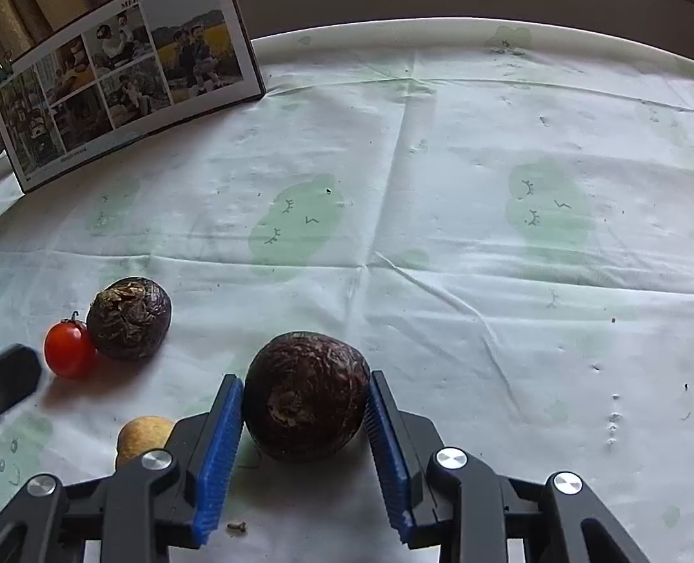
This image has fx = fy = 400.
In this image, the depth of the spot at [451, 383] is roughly 12.5 cm.
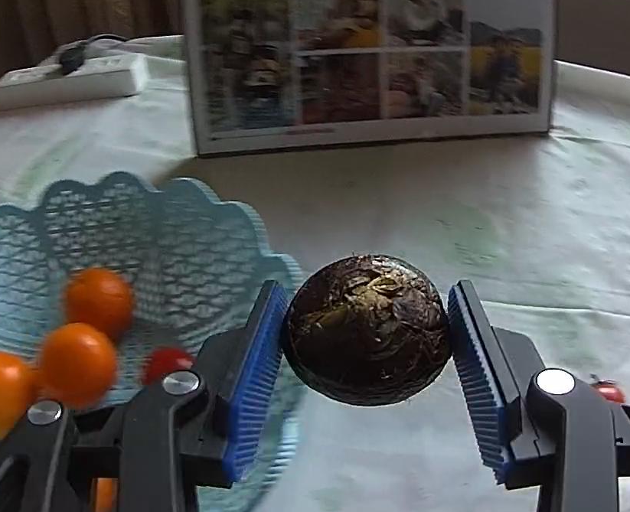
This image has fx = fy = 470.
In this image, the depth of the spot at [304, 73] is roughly 32.1 cm.
